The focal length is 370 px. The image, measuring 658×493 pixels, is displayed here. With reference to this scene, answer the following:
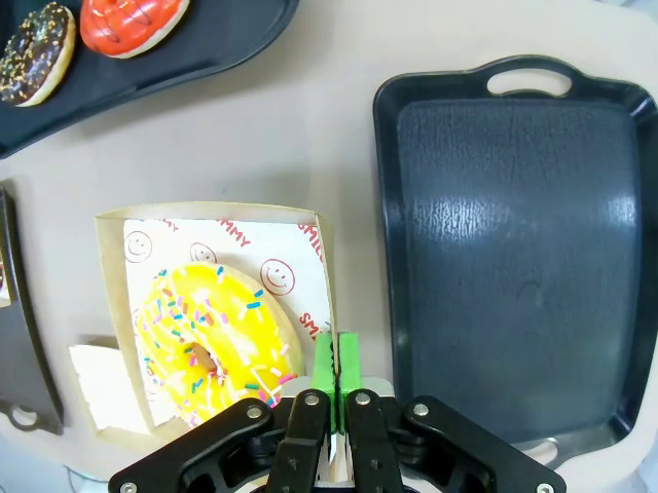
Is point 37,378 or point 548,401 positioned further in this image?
point 37,378

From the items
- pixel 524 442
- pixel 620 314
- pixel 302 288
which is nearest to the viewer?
pixel 302 288

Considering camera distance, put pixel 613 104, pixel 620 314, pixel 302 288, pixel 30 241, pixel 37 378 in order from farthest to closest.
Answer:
pixel 37 378, pixel 30 241, pixel 620 314, pixel 613 104, pixel 302 288

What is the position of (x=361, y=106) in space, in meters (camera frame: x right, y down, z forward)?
(0.023, -0.127, 0.303)

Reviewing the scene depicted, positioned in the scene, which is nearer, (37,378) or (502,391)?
(502,391)

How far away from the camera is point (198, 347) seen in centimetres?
16.3

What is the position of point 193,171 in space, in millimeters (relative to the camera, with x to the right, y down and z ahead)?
(-133, -80, 331)

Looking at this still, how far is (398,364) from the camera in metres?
0.321

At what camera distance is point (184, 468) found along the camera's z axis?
73 mm

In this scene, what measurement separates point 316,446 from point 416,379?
0.279m

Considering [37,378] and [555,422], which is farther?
[37,378]

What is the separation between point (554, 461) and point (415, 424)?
362 millimetres

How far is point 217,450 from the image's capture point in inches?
3.24

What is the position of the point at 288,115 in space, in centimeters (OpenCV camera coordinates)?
(-4.0, -12.2, 31.1)

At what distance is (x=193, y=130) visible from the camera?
0.324m

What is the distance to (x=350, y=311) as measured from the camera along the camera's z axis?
1.102 ft

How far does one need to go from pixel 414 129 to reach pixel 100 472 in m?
0.656

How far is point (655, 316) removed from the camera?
27.5 centimetres

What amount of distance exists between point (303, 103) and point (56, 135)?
1.028 feet

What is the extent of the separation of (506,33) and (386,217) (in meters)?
0.208

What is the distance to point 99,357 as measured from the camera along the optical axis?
370 mm

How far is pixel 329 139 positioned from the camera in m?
0.311

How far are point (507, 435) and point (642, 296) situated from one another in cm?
20.6
